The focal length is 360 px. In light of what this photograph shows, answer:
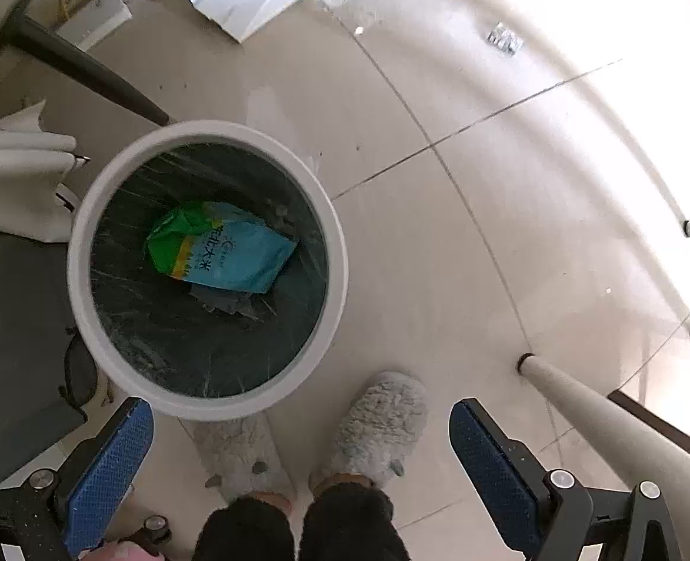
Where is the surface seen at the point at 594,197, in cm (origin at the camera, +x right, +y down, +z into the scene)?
(32.8, -10.9, 38.3)

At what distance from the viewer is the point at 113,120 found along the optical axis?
1.156 feet

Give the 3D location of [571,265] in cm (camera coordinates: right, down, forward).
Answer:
(28.5, -2.1, 39.1)

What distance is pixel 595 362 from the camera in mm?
408

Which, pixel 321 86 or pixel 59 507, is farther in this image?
pixel 321 86

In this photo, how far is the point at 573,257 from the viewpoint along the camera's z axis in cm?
39.0

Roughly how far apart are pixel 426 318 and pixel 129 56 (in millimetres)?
491

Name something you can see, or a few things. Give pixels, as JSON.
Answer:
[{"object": "bin", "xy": [209, 134]}]

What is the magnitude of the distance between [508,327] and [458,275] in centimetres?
9.1

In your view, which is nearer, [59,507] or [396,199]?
[59,507]

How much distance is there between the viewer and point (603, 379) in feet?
1.35

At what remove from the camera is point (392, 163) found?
37.2 cm

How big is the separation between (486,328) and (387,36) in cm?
35.5

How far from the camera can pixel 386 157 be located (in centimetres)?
37.0

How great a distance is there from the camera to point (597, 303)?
15.67 inches

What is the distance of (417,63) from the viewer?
35.8cm

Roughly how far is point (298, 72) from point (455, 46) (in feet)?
0.63
